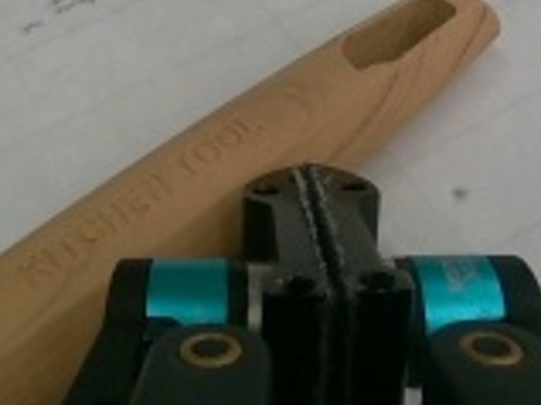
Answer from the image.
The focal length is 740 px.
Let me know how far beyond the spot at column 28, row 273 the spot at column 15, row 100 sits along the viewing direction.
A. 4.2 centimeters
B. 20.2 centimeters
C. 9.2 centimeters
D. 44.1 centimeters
A
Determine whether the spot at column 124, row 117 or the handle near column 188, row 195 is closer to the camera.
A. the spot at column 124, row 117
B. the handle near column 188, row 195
B
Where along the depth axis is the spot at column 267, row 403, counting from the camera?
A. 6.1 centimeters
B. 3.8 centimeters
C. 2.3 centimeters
A
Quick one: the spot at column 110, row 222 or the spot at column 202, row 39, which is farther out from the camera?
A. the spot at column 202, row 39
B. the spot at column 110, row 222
A
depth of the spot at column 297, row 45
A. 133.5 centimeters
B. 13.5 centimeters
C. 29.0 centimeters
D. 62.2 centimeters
B
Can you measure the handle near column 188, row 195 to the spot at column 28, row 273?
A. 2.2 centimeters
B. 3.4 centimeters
A
